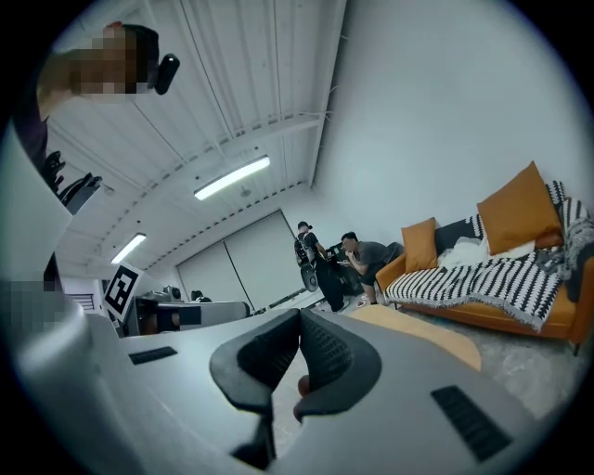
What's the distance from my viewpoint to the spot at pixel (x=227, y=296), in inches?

That's 134.0 in.

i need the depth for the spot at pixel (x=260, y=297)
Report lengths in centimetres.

About 345.1 cm from the camera.

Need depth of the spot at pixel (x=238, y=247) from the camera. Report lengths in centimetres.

That's 367.1 cm.

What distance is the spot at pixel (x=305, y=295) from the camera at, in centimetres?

Its depth is about 346.3 cm.

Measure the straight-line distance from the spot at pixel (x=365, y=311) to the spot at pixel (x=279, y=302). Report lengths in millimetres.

Somewhere around 2832 mm.

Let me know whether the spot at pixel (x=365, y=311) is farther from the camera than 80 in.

No

